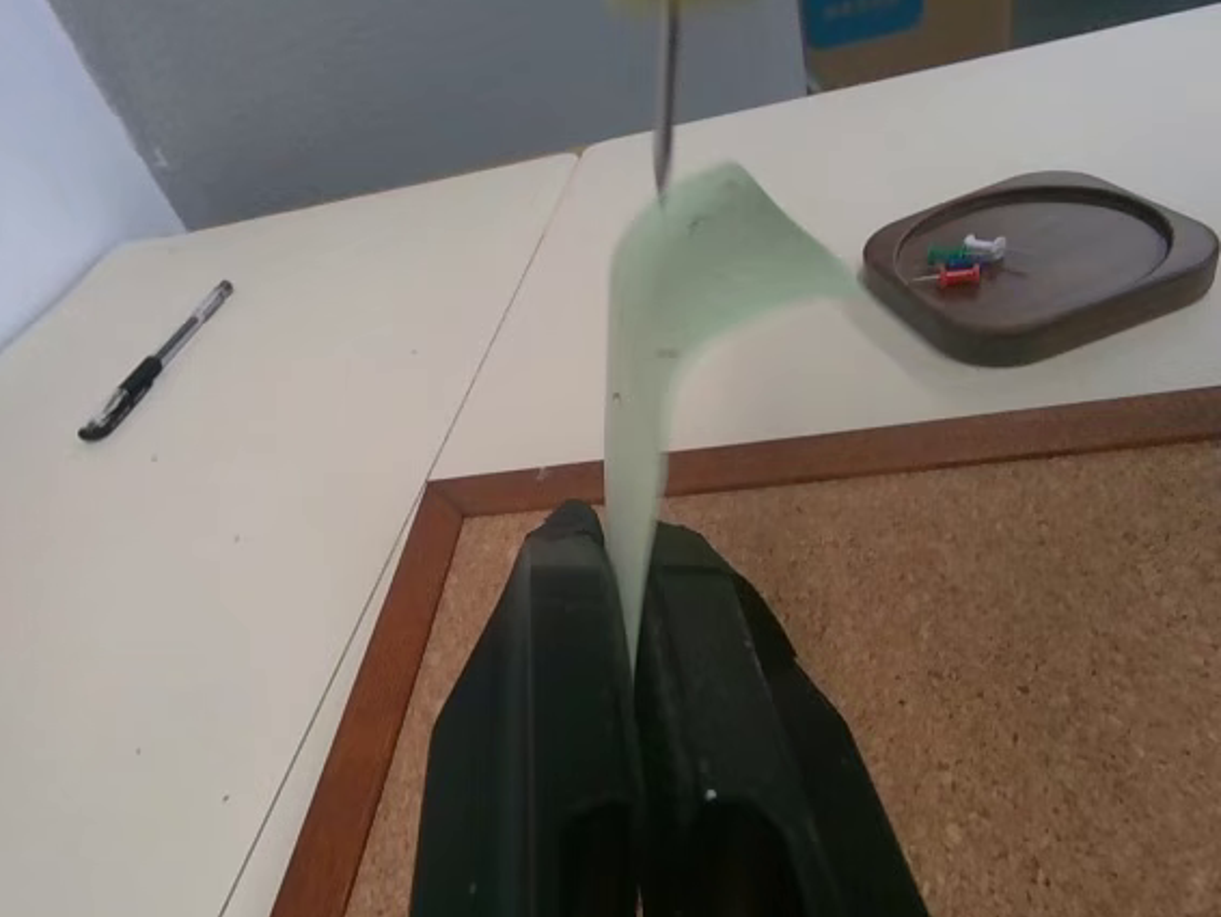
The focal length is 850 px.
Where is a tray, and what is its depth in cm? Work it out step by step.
Pixel: (1049, 268)
Edge pixels: (898, 317), (1179, 211)
Apparent size = √((1179 − 898)² + (317 − 211)²) = 300 px
Real size ≈ 9.5 cm
Distance from the camera = focal length × real size / apparent size = 850 × 9.5 / 300 = 26.9 cm
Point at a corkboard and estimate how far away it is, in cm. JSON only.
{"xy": [1049, 680], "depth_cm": 17.5}
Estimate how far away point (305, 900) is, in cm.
19.0
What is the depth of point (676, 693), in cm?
6.2
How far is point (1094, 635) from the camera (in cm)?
17.9
